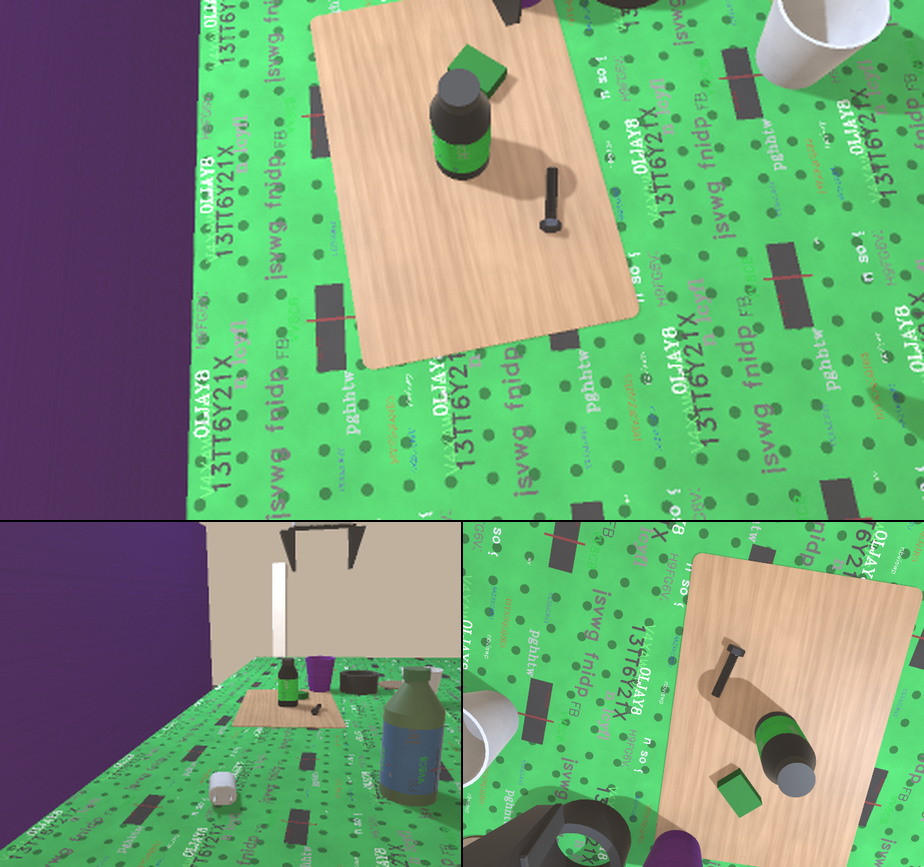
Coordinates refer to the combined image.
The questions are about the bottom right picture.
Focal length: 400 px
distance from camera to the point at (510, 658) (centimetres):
41
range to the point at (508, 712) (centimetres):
41
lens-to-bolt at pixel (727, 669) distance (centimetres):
39
